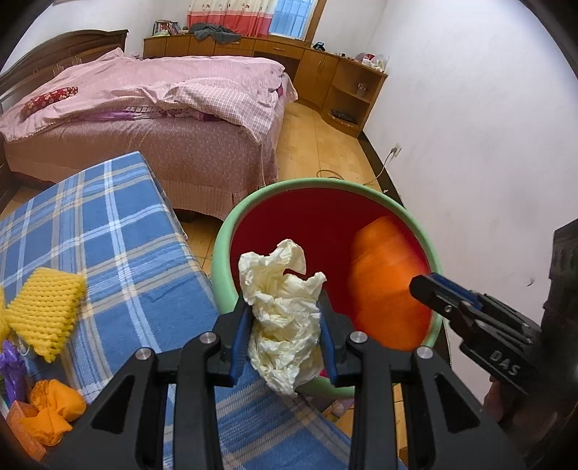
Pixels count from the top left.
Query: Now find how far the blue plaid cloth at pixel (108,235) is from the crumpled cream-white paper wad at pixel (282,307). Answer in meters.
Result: Just about 0.197 m.
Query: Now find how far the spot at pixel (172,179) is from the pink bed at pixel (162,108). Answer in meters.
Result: Just about 0.249 m.
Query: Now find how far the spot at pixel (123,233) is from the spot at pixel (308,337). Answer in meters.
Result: Just about 0.200 m.
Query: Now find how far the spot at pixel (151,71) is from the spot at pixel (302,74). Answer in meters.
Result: Just about 1.923 m.
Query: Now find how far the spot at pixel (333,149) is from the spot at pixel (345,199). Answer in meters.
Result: Just about 1.671 m.
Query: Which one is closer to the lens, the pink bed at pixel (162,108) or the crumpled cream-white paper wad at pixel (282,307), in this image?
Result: It's the crumpled cream-white paper wad.
